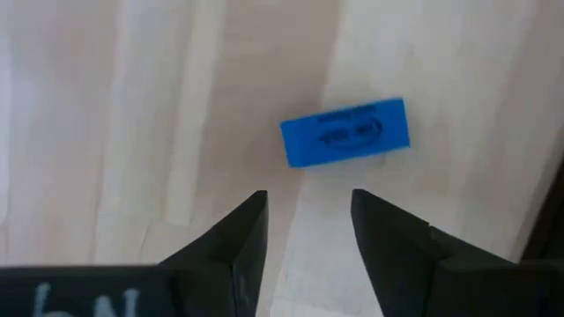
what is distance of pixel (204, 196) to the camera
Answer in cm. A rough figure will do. approximately 13cm
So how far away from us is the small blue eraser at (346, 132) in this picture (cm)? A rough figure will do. approximately 11cm
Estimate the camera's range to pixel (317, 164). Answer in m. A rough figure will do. approximately 0.12m
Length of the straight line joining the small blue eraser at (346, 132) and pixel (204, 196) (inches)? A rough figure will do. approximately 3in
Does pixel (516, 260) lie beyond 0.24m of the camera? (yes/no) no
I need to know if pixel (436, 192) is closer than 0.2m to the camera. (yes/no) yes
